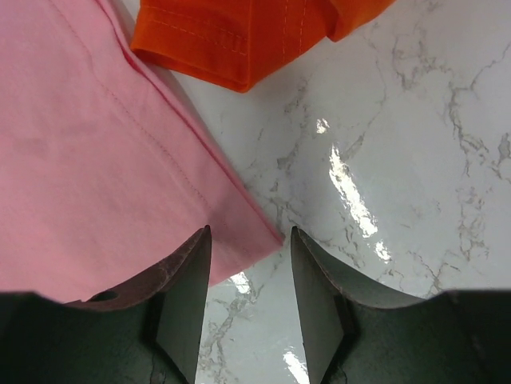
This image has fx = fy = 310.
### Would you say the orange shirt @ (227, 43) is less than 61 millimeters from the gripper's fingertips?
no

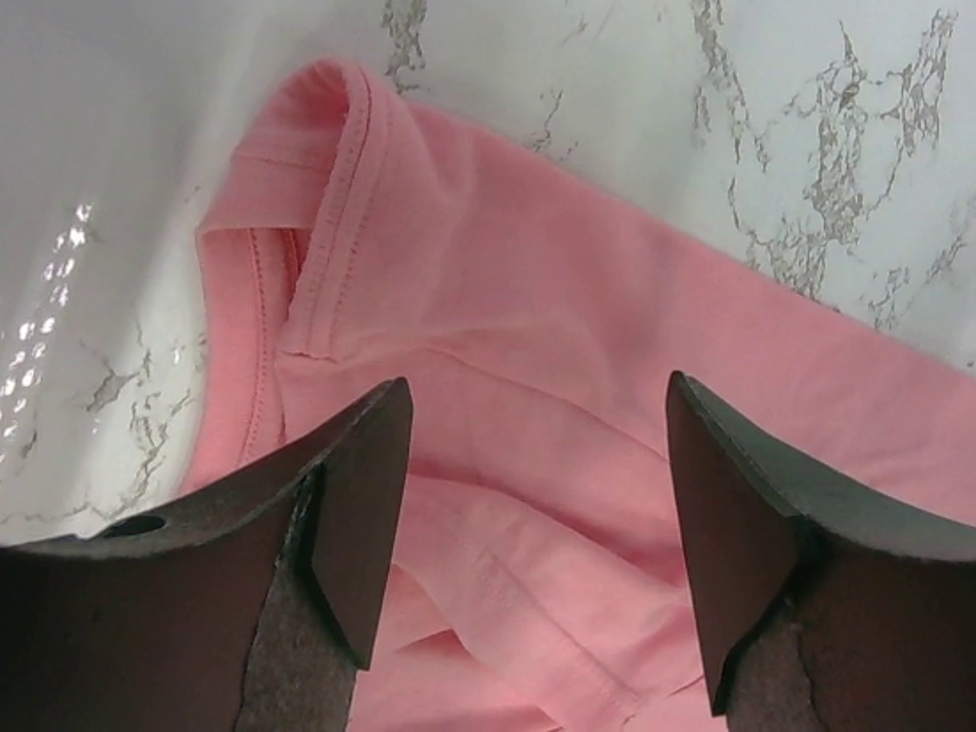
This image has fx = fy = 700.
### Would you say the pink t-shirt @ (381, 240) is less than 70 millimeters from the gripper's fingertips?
yes

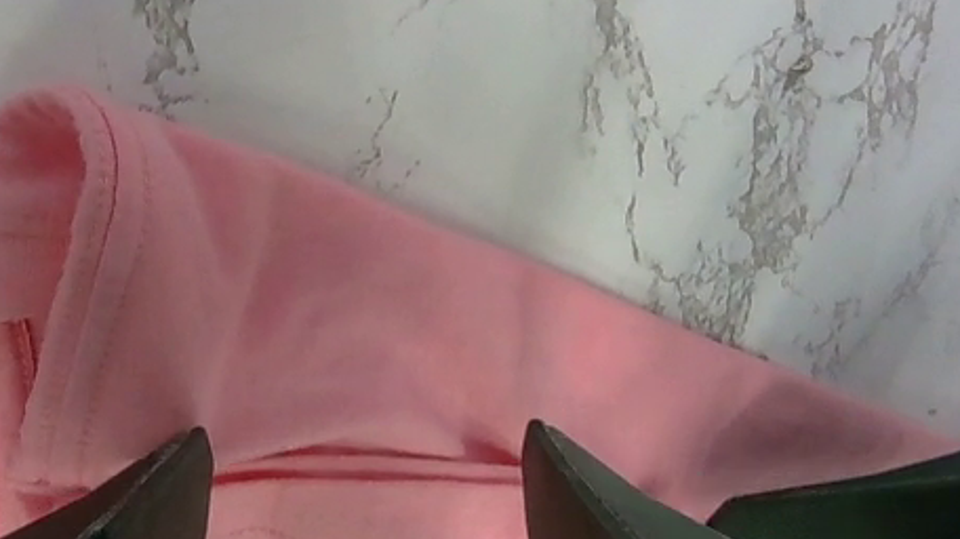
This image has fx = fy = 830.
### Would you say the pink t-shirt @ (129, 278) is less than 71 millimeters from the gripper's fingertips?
yes

